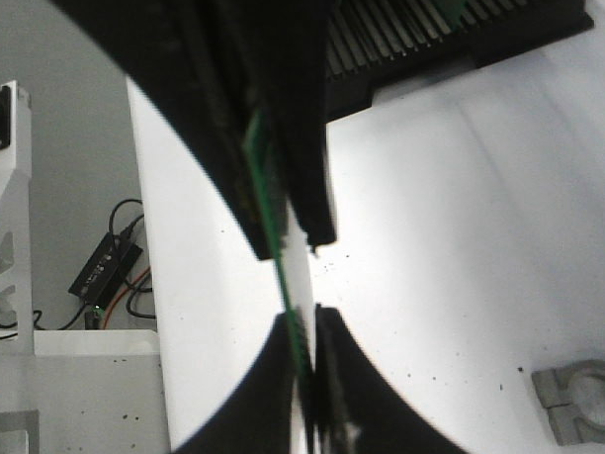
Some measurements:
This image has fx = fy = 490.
<question>Please compare point (404, 277) and point (175, 10) and say which is nearer to the camera. Tell me briefly.</question>
<answer>For point (404, 277) versus point (175, 10), closer to the camera is point (175, 10).</answer>
<question>Give me the range from the camera to point (294, 75). Tell me briefly.</question>
<answer>The z-distance from the camera to point (294, 75) is 8.6 cm.</answer>
<question>What's the depth of point (545, 404) in this frame? Tell me briefly.</question>
<answer>The depth of point (545, 404) is 26.2 cm.</answer>
<question>From where this photo was taken, how far away is point (125, 272)? Tell me briefly.</question>
<answer>The estimated depth of point (125, 272) from the camera is 128.0 cm.</answer>
<question>Nearer to camera: point (465, 70), or point (277, 384)? Tell me briefly.</question>
<answer>Comparing how far point (465, 70) and point (277, 384) are from the camera, the nearer is point (277, 384).</answer>
<question>How far is point (465, 70) from point (277, 384)? Tell me briefly.</question>
<answer>The distance from point (465, 70) to point (277, 384) is 35.2 cm.</answer>
